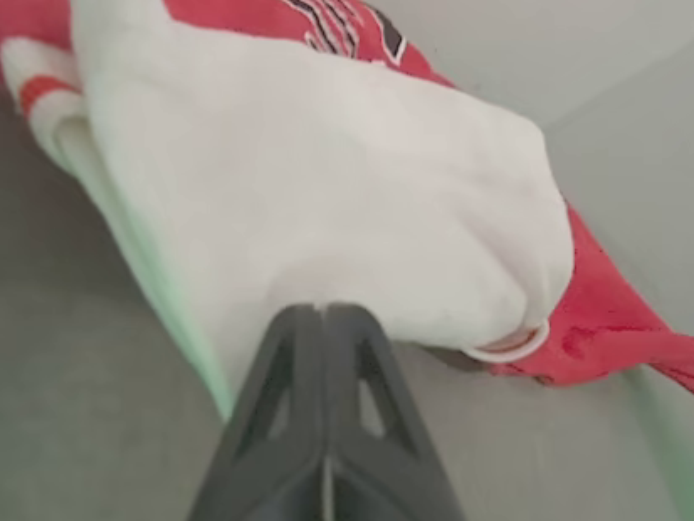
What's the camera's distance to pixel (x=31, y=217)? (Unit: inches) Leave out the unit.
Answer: 6.3
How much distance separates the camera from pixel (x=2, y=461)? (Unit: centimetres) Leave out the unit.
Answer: 13.5
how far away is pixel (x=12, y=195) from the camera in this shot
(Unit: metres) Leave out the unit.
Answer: 0.159
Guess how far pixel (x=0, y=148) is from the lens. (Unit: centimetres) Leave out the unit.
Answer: 16.3
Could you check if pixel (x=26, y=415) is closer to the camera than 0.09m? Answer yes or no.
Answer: No.
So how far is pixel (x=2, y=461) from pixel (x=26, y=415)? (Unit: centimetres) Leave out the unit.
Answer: 0.9
